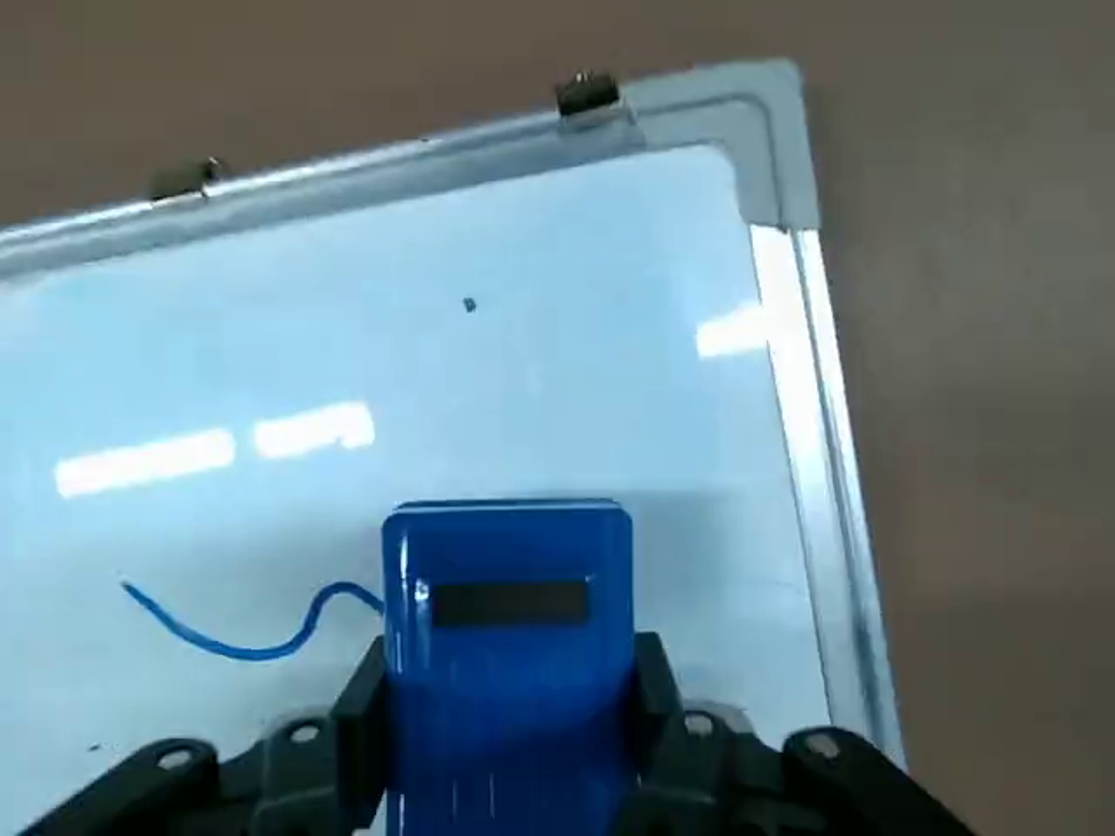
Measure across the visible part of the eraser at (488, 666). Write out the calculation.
True size ≈ 4.7 cm
Endpoints: (389, 669), (633, 664)
Size in the image = sqrt((633 - 389)^2 + (669 - 664)^2) = 244 px
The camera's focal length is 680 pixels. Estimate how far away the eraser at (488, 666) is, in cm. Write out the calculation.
Distance = focal length * true size / size in the image = 680 * 4.7 / 244 = 13.1 cm
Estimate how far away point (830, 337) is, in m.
0.174
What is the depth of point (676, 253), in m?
0.180
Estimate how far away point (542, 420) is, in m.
0.185
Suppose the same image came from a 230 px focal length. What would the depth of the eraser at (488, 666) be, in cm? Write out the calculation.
Distance = focal length * true size / size in the image = 230 * 4.7 / 244 = 4.4 cm
